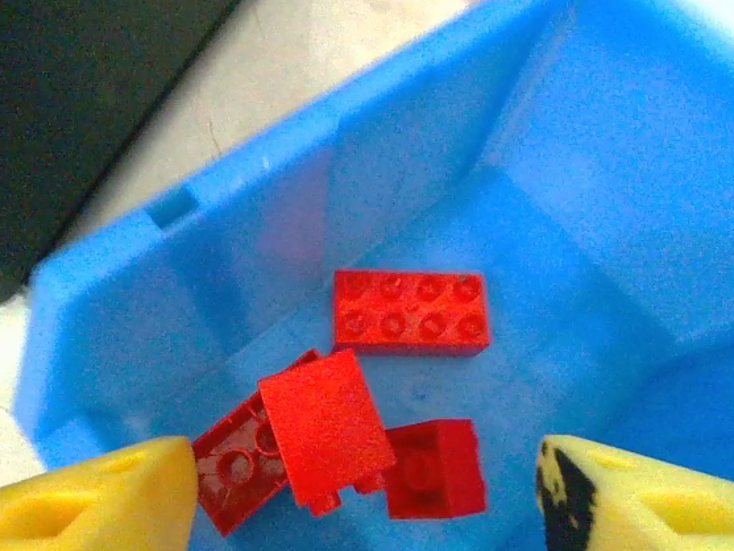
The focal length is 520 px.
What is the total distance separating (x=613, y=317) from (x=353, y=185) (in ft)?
0.479

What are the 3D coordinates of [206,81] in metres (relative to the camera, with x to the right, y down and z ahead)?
(-0.085, -0.102, 0.269)

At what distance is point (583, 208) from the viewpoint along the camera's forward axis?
232 millimetres

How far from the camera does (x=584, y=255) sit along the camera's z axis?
24.8 centimetres

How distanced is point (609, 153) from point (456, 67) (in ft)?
0.279

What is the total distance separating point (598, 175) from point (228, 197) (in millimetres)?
160

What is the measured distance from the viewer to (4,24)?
0.146 meters

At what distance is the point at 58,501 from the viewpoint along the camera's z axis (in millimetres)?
71

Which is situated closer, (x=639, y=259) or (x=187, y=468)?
(x=187, y=468)

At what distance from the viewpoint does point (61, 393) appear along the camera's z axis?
13.6 cm

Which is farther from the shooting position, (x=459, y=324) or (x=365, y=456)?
(x=459, y=324)

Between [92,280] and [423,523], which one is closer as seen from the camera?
[92,280]

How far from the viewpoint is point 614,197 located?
0.215 metres

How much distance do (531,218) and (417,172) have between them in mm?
82

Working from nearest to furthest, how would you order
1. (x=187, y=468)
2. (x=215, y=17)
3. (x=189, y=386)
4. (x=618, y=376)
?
(x=187, y=468), (x=189, y=386), (x=618, y=376), (x=215, y=17)

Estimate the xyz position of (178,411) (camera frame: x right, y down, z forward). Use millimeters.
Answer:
(-75, 54, 204)

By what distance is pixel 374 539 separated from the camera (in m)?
0.195

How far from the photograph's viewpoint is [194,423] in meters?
0.203

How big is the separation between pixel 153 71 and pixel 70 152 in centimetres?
5.6

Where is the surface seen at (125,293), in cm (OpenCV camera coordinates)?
(-5.8, 0.4, 12.3)

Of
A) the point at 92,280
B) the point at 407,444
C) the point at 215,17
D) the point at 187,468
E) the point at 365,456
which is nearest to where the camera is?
the point at 187,468

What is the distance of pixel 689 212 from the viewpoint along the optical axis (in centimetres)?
19.2

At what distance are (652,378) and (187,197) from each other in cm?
20.9
